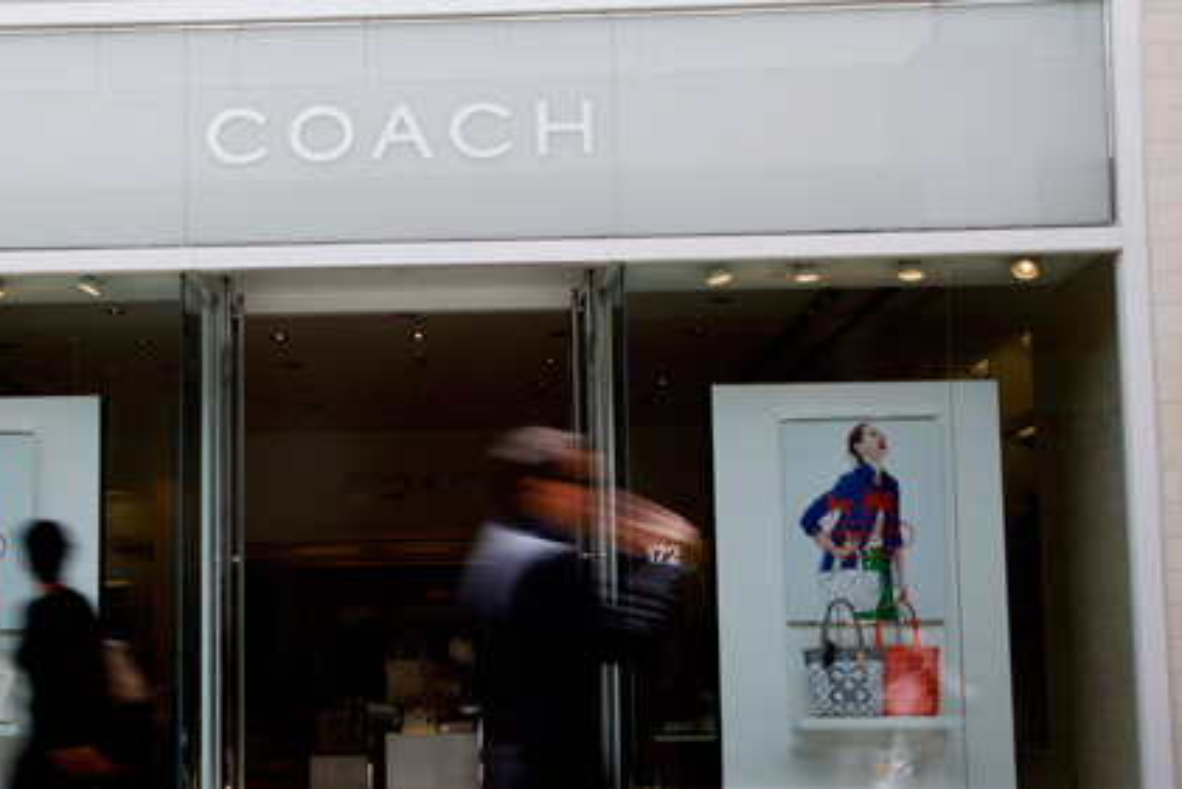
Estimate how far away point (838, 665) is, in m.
6.090
